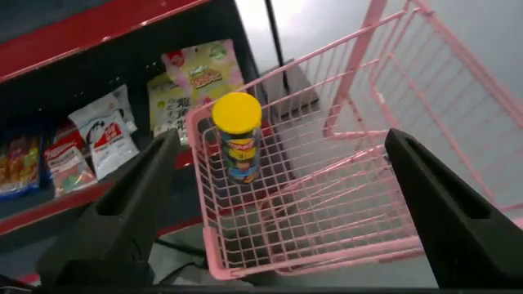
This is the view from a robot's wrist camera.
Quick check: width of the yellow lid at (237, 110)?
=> 6.8 centimetres
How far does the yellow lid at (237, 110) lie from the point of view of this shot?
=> 38.4 centimetres
